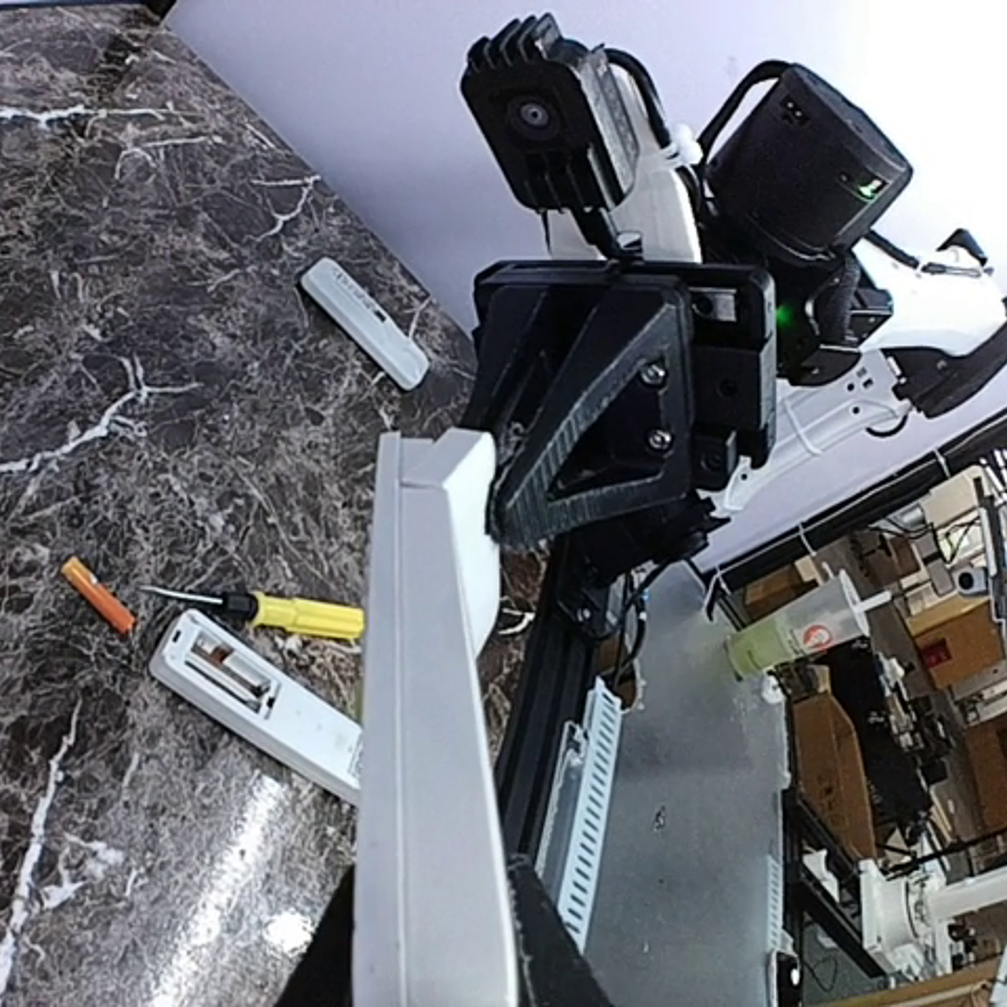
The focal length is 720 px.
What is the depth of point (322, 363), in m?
0.539
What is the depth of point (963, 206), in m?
0.558
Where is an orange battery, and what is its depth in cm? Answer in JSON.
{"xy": [74, 567], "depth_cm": 31.0}
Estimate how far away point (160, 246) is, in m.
0.466
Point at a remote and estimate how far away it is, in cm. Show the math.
Position in the image: (326, 282)
Edges: (311, 267), (422, 378)
Apparent size = √((422 - 311)² + (378 - 267)²) = 157 px
True size ≈ 13.2 cm
Distance = focal length × true size / apparent size = 720 × 13.2 / 157 = 60.5 cm
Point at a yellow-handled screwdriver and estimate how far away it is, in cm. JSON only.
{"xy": [303, 617], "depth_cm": 39.0}
